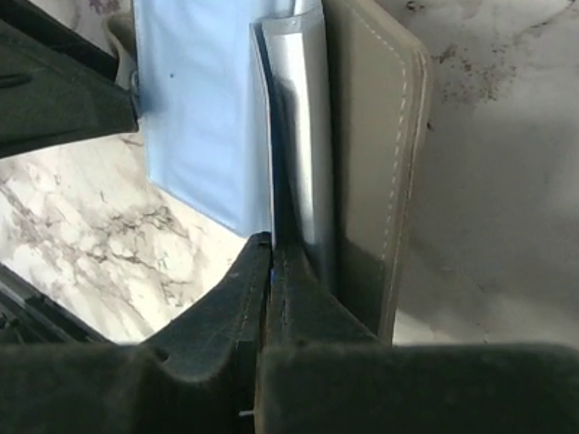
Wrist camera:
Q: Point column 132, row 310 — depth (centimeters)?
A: 33.7
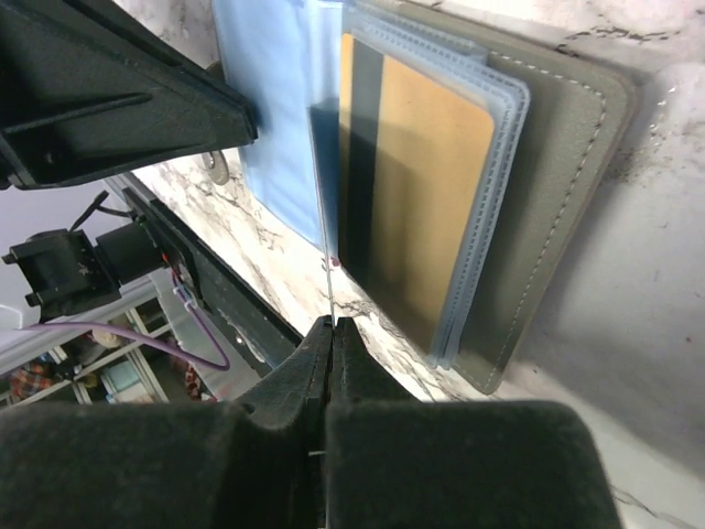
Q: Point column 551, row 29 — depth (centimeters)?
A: 8.3
